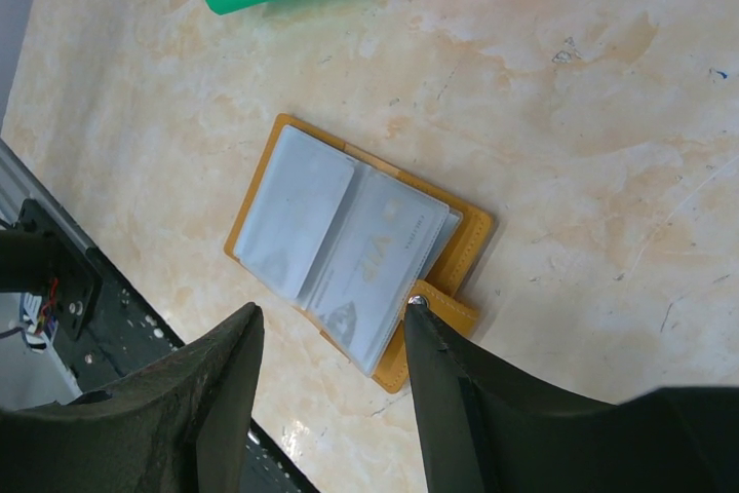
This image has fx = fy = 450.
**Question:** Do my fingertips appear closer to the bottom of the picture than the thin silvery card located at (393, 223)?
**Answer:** Yes.

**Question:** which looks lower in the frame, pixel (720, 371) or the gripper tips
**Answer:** Pixel (720, 371).

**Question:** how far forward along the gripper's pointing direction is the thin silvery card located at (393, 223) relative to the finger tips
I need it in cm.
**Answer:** 7.5 cm.

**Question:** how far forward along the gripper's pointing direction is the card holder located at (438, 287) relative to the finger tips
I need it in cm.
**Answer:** 4.6 cm.

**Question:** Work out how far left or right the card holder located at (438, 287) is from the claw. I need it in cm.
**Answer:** Right 4.9 cm.

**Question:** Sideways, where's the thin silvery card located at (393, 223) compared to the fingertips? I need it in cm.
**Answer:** Right 2.8 cm.

